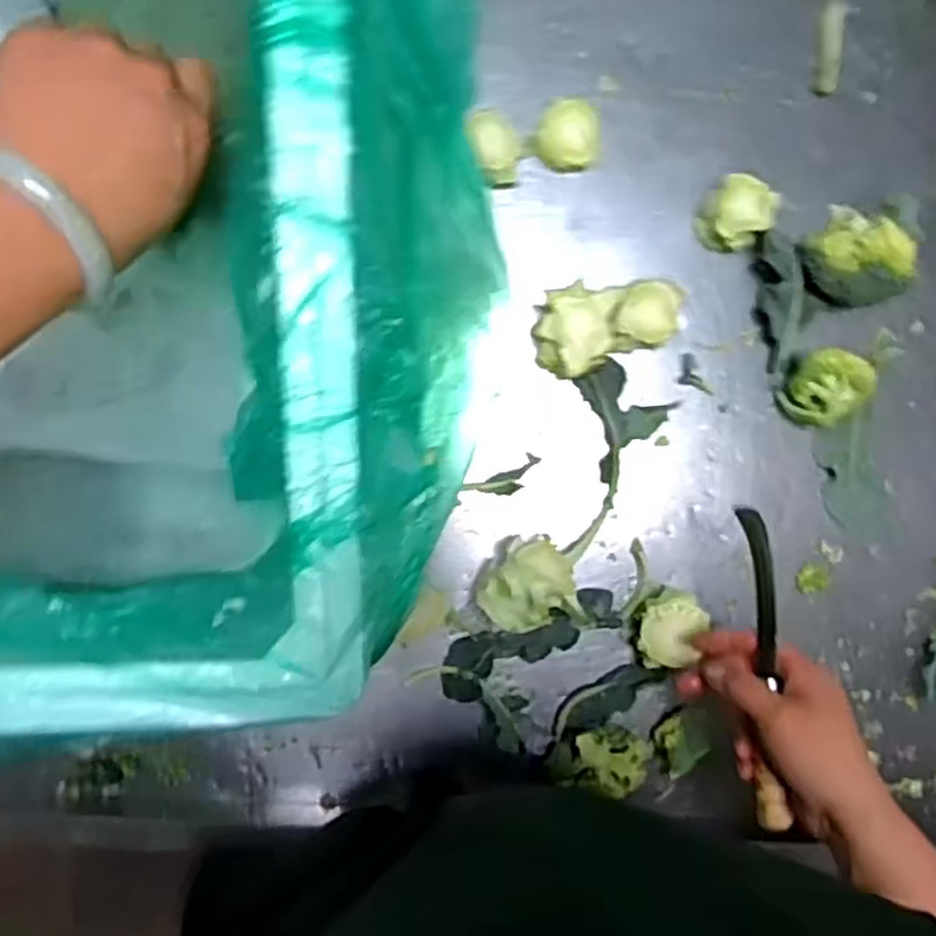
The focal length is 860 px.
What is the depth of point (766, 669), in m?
0.53
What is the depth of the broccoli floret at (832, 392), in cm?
60.4
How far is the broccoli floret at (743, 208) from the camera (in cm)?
58.6
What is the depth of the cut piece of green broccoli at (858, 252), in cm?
59.0
